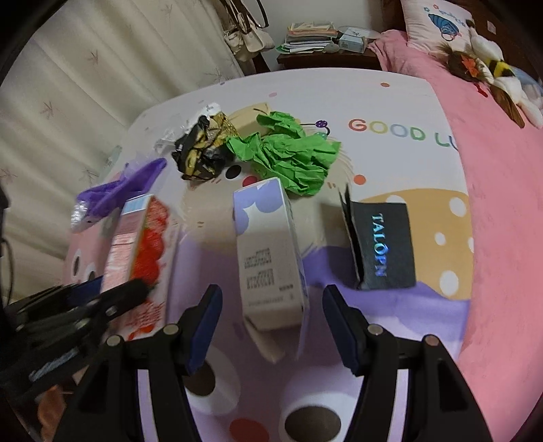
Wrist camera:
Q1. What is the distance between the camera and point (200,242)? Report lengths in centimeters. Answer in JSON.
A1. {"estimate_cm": 17.9}

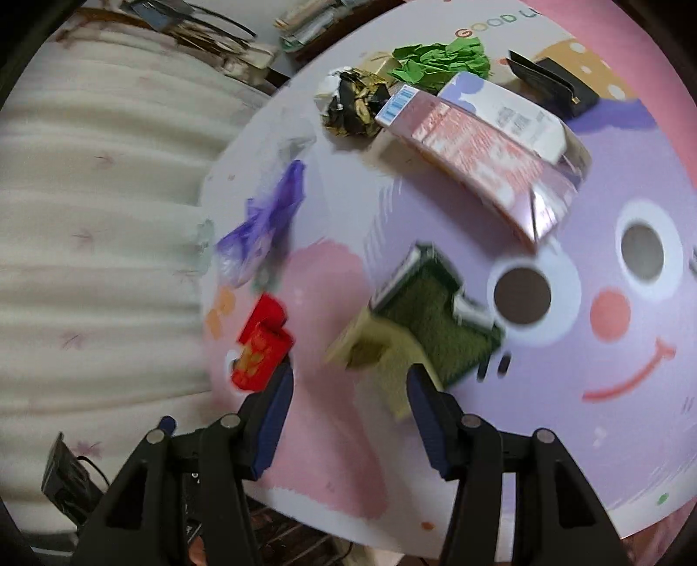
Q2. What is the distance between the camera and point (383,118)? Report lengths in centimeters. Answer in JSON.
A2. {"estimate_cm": 15.3}

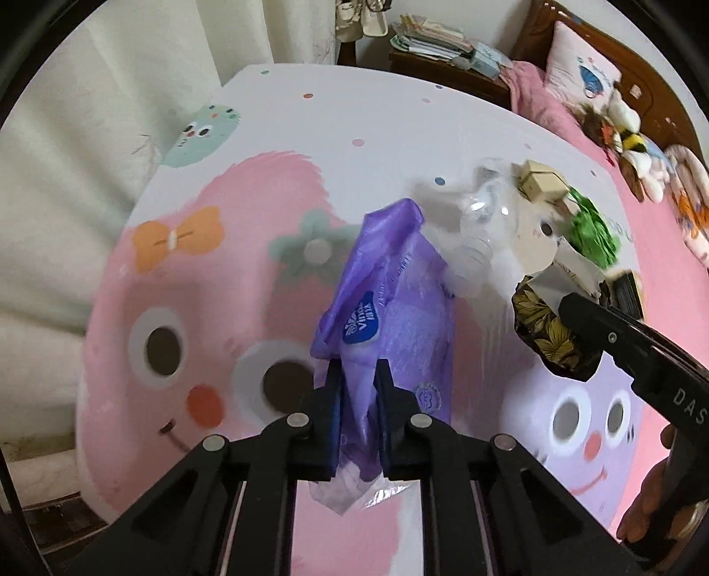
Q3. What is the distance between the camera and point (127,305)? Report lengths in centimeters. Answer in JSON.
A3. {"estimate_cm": 18.9}

